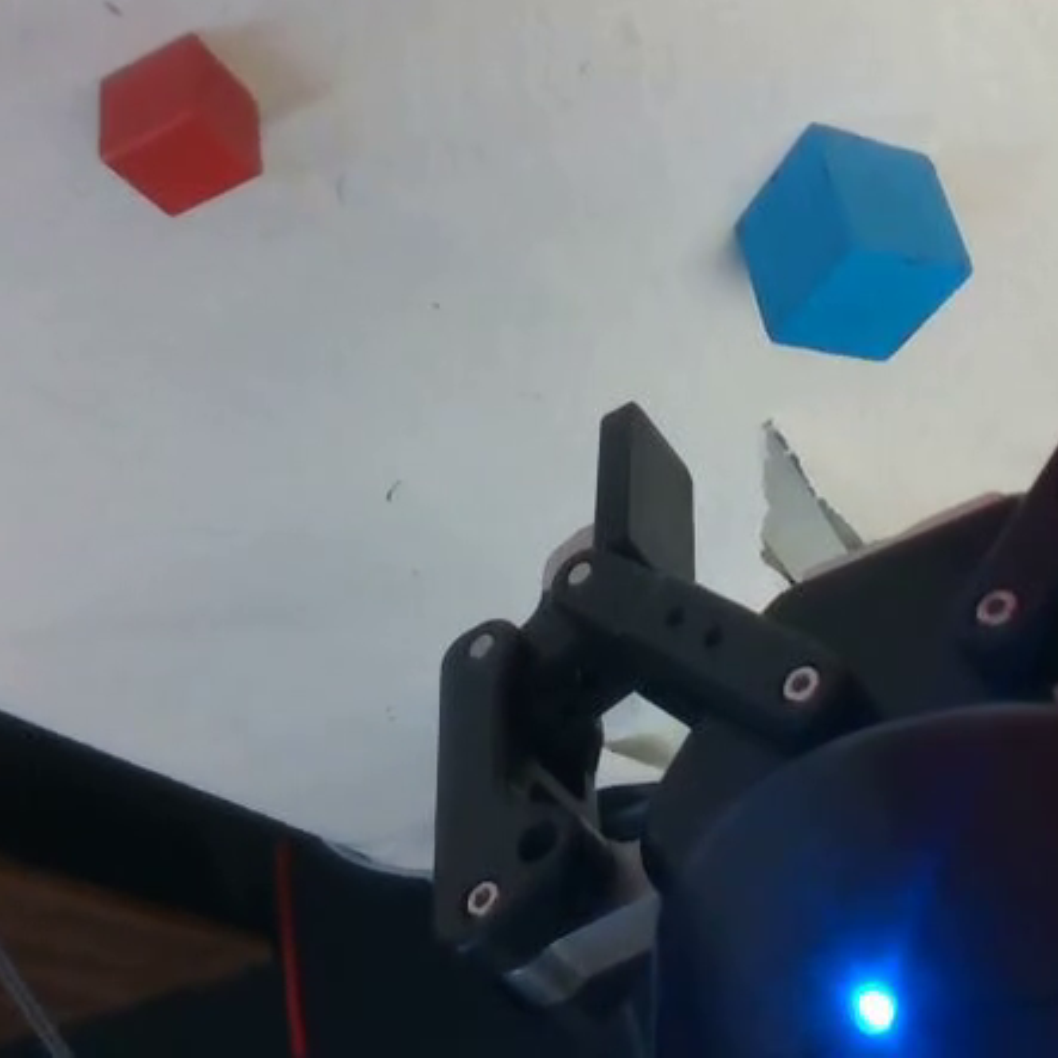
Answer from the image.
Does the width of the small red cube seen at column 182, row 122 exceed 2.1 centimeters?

Yes

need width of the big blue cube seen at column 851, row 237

7.8 centimeters

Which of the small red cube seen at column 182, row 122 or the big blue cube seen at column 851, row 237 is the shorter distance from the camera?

The small red cube

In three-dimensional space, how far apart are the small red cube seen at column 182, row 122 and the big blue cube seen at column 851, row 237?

18.9 centimeters

